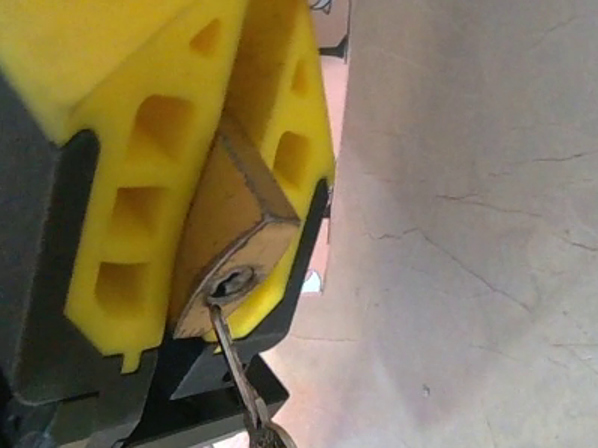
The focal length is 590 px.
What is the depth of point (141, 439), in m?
0.11
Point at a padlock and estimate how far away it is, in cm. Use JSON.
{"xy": [241, 220], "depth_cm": 8.6}
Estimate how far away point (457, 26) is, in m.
0.19
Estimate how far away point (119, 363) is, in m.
0.09
